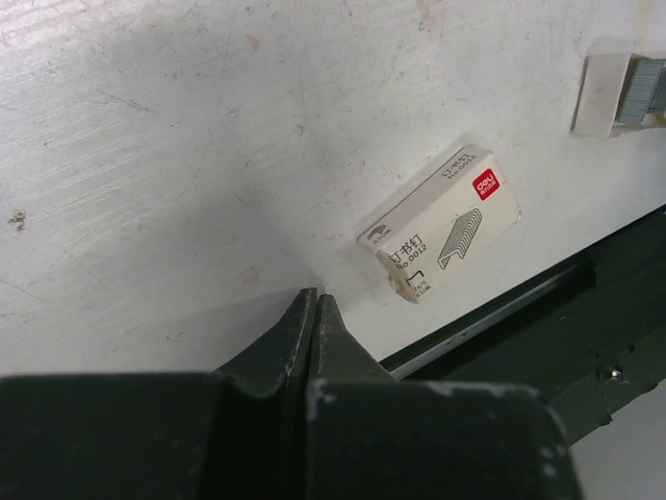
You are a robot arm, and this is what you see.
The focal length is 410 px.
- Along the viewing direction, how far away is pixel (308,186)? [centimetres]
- roughly 13 cm
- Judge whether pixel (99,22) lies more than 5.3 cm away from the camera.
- yes
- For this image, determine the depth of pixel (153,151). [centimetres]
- roughly 11 cm
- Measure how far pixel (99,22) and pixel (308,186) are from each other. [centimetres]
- roughly 7 cm
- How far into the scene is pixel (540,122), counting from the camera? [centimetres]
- roughly 16 cm
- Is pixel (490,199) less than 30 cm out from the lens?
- yes
